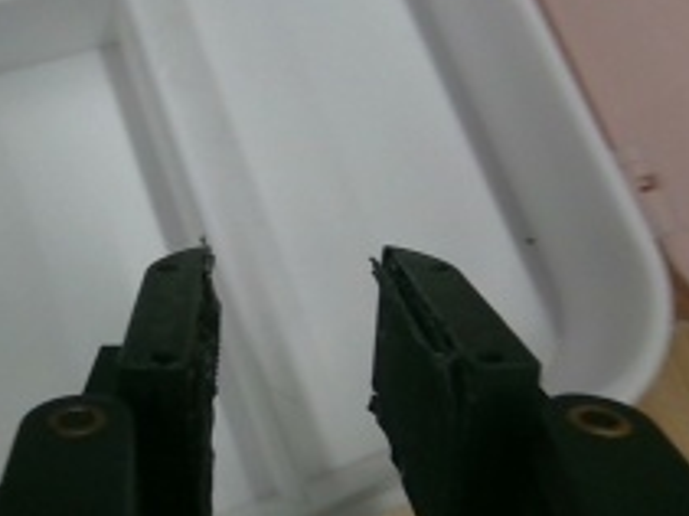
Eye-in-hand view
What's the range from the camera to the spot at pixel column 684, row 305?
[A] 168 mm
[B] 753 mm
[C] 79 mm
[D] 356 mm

A

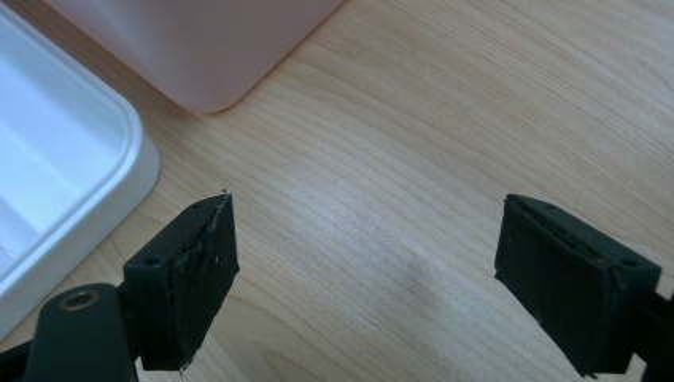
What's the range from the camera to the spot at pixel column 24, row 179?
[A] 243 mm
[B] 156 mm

B

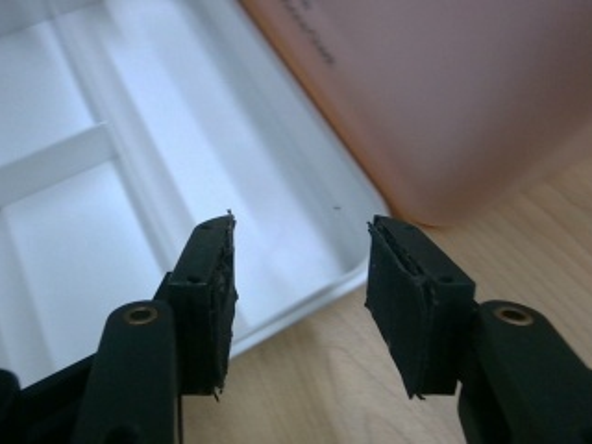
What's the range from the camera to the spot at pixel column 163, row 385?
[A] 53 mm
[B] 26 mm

A

